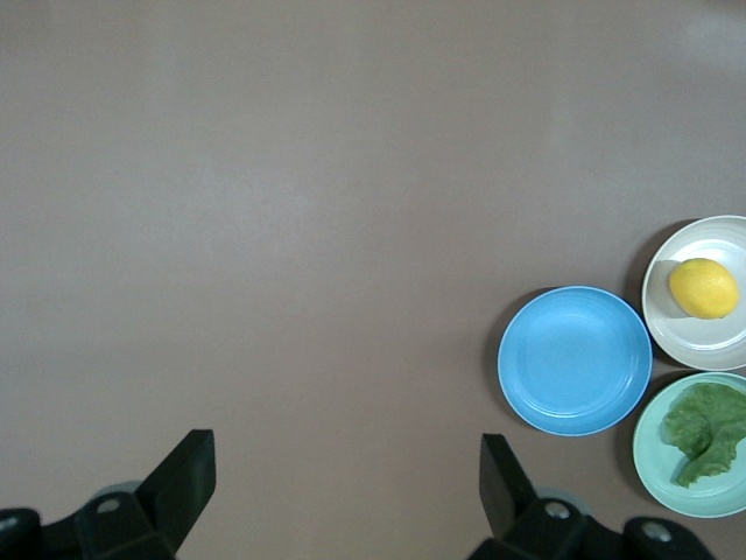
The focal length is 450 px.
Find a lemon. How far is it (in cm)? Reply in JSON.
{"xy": [702, 289], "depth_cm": 52.0}
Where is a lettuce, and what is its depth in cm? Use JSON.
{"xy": [704, 429], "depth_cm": 58.3}
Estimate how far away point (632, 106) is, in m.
0.570
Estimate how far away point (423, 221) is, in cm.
59.1
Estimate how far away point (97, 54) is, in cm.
58.9
